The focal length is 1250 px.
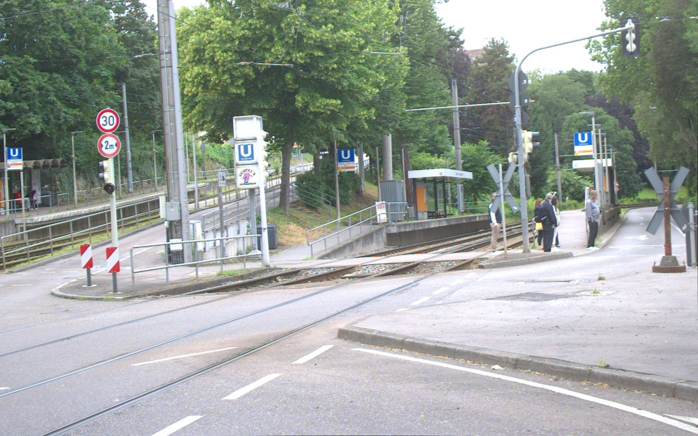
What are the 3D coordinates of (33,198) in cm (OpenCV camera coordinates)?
(-1460, -70, 5811)

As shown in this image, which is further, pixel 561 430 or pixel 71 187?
pixel 71 187

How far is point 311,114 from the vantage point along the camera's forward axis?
4867cm

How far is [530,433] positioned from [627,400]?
157 centimetres

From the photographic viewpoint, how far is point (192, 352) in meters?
13.8

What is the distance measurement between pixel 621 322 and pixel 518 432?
6.64m

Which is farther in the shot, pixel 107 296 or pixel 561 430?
pixel 107 296

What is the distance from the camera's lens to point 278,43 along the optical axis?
4700 centimetres

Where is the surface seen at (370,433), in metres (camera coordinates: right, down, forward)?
(0.16, 1.46, 8.32)

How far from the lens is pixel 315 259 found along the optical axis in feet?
132

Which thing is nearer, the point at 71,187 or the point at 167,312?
the point at 167,312

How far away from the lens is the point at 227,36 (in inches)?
1805

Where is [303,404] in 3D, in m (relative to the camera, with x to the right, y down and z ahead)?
(-0.34, 1.48, 9.67)

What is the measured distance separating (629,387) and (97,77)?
72438 mm

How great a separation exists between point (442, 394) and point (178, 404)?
2.11 meters

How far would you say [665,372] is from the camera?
33.2 feet

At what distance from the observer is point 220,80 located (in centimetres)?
4624

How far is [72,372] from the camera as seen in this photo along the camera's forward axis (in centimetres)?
1264

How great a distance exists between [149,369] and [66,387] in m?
1.18

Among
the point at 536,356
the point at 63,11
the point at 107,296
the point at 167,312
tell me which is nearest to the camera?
the point at 536,356

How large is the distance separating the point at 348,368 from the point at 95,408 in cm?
271

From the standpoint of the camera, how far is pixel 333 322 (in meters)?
16.7

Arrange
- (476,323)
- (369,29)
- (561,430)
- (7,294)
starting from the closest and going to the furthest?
(561,430)
(476,323)
(7,294)
(369,29)
